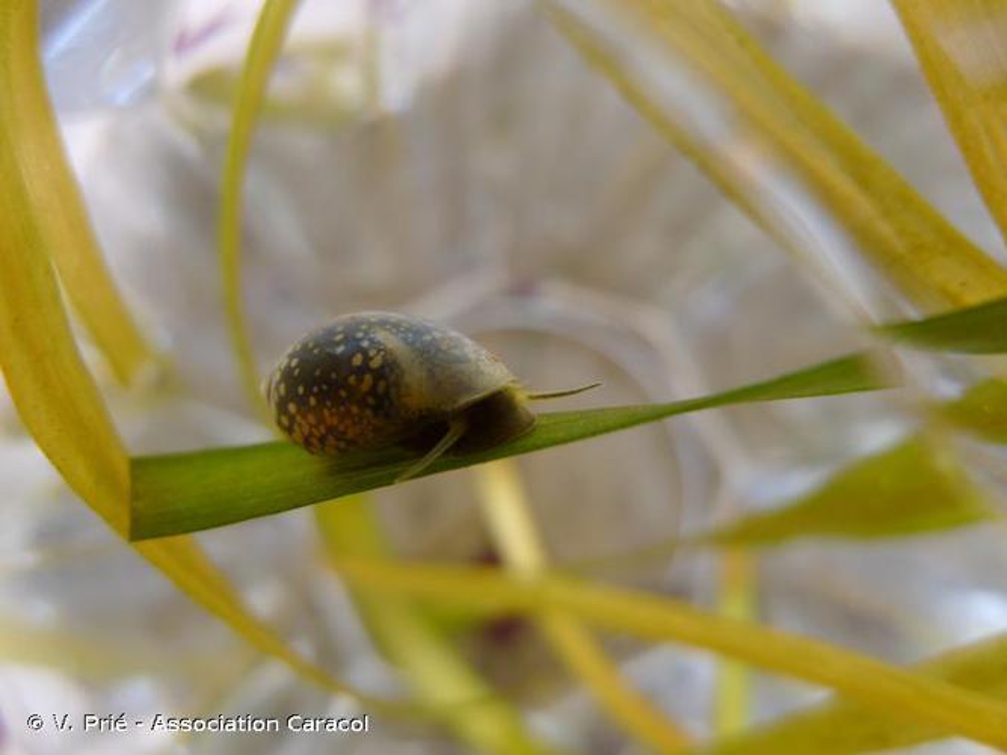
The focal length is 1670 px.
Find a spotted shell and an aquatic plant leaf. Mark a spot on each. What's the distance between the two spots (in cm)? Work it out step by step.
Spotted shell: at (393, 388), depth ~ 5.4 cm
Aquatic plant leaf: at (317, 480), depth ~ 5.2 cm
Gap across the image ~ 0.4 cm
Depth gap = 5.4 - 5.2 = 0.2 cm
Total distance = sqrt(gap across the image**2 + depth gap**2) = sqrt(0.4**2 + 0.2**2) = 0.4 cm
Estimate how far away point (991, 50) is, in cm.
5.1
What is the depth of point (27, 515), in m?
0.079
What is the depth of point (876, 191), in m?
0.054
